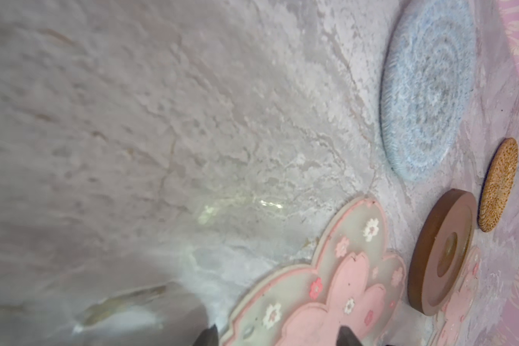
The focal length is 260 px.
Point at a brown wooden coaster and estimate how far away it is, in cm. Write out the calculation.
Location: (445, 236)
Opposite edges: (418, 310), (463, 190)
Apparent size = sqrt((463 - 418)^2 + (310 - 190)^2) = 128 px
Actual size: about 10.2 cm
Depth = focal length * actual size / apparent size = 260 * 10.2 / 128 = 20.7 cm
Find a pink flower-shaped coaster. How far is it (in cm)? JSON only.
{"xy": [279, 340], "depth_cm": 12.6}
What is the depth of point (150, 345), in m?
0.085
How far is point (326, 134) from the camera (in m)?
0.116
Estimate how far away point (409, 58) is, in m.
0.130
